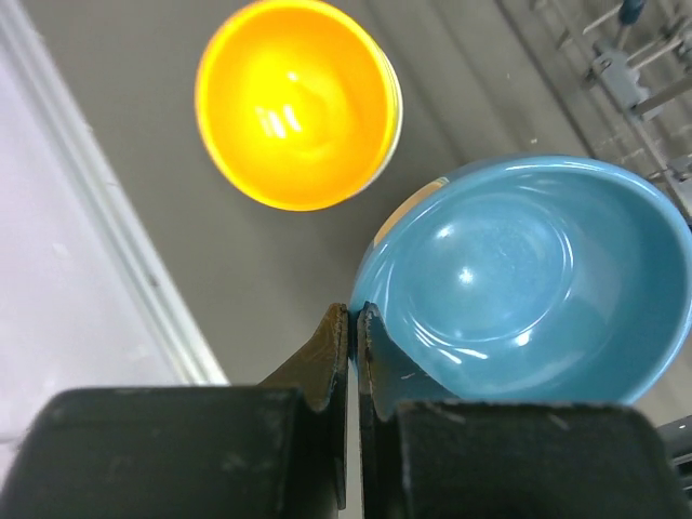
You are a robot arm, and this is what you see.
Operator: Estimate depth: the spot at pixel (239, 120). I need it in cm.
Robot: 25.7
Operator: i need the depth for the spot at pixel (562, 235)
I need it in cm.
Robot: 16.0
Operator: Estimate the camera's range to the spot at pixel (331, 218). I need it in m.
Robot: 0.339
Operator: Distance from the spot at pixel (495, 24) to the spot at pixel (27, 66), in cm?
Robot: 42.0
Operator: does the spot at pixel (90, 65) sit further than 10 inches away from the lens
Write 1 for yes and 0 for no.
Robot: 1
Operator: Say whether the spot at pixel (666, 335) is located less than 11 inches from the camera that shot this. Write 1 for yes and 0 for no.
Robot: 1
